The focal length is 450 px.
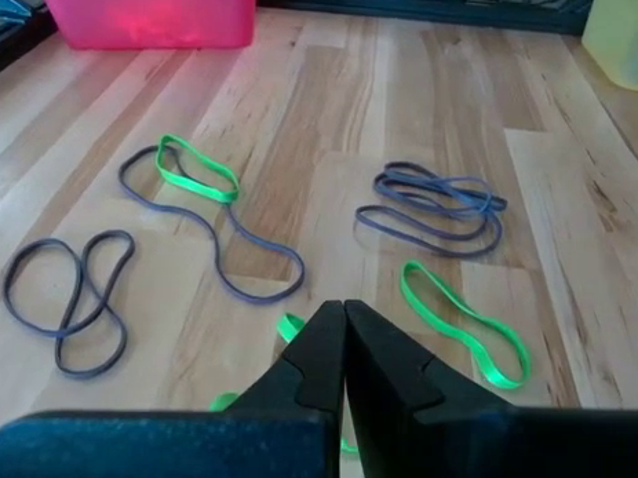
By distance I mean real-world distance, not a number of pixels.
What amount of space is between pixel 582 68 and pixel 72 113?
1.448ft

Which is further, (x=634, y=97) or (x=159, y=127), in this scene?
(x=634, y=97)

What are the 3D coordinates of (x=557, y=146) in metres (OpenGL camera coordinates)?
(0.171, 0.066, -0.325)

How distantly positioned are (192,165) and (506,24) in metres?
0.38

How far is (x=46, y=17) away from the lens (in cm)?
40.2

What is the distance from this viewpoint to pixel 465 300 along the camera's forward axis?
8.76 inches

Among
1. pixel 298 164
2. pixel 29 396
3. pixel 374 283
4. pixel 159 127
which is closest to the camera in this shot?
pixel 29 396

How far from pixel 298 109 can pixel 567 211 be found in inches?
7.79

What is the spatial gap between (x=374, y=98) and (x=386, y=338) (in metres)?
0.31

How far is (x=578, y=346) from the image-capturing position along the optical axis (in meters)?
0.21

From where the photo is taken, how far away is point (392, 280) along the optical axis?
0.751ft

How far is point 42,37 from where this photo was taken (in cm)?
40.2

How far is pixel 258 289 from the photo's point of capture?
22.0cm

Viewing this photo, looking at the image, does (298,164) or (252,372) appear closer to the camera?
(252,372)

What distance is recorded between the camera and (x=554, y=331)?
213 mm

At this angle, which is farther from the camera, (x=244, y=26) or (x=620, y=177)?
(x=244, y=26)

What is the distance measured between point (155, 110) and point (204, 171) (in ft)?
0.28

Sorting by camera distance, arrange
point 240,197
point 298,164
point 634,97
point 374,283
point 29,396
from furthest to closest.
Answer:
point 634,97 > point 298,164 > point 240,197 > point 374,283 > point 29,396

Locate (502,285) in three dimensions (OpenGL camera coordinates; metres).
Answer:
(0.094, -0.024, -0.231)

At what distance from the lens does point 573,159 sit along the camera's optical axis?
31.4cm

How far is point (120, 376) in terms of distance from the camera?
184mm

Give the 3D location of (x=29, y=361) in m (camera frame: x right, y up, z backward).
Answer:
(-0.124, -0.053, -0.186)

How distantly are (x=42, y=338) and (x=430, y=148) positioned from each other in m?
0.26
